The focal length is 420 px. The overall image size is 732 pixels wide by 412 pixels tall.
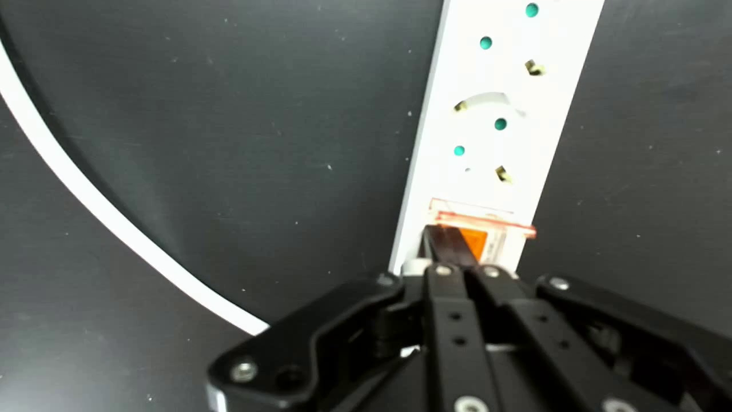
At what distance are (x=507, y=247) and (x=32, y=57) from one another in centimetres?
23.0

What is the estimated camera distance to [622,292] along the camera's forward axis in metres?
0.211

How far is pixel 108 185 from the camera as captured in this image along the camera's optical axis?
8.39 inches

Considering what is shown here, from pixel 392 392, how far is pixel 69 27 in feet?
0.694

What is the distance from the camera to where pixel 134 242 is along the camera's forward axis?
0.213 meters

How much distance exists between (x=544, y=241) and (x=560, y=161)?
0.131ft

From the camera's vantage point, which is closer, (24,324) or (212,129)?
(212,129)

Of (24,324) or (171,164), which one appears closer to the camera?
(171,164)

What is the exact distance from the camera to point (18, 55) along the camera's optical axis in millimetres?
195

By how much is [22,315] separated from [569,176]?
31.0 centimetres

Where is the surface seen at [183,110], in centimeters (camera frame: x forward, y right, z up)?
(19.8, -8.7, 4.6)

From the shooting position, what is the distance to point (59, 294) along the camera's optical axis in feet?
0.784

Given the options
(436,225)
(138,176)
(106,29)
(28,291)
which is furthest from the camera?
(28,291)

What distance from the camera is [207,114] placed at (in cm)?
19.8

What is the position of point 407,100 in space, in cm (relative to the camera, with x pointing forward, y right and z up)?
(18.8, 1.8, 4.8)

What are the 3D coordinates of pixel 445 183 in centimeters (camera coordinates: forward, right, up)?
(17.7, 3.3, 1.0)

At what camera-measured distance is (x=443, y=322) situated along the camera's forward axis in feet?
0.312

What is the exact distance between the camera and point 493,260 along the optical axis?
17.2cm

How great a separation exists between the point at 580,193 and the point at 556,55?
0.228ft

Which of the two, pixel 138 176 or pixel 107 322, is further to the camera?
pixel 107 322

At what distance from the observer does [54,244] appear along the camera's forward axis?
0.228m

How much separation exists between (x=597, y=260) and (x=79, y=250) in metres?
0.271

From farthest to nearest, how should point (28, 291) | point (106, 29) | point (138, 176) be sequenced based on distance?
point (28, 291), point (138, 176), point (106, 29)
